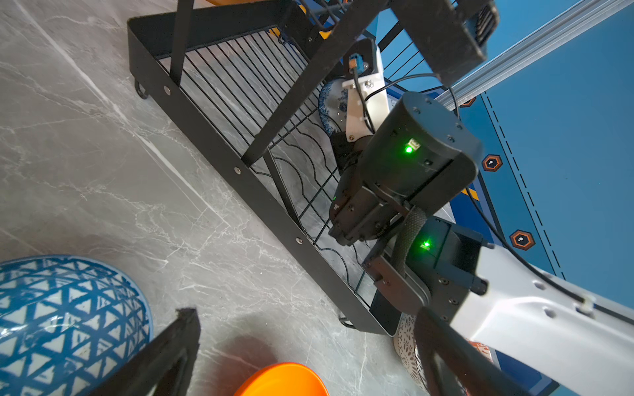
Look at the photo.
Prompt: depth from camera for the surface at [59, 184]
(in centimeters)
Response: 19.3

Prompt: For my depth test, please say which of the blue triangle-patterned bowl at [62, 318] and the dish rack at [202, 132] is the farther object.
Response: dish rack

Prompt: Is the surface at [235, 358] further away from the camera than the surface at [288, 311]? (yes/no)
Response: No.

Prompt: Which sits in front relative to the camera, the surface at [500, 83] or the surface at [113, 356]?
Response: surface at [113, 356]

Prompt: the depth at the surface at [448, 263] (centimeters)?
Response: 17.1

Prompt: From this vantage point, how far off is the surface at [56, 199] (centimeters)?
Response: 18.9

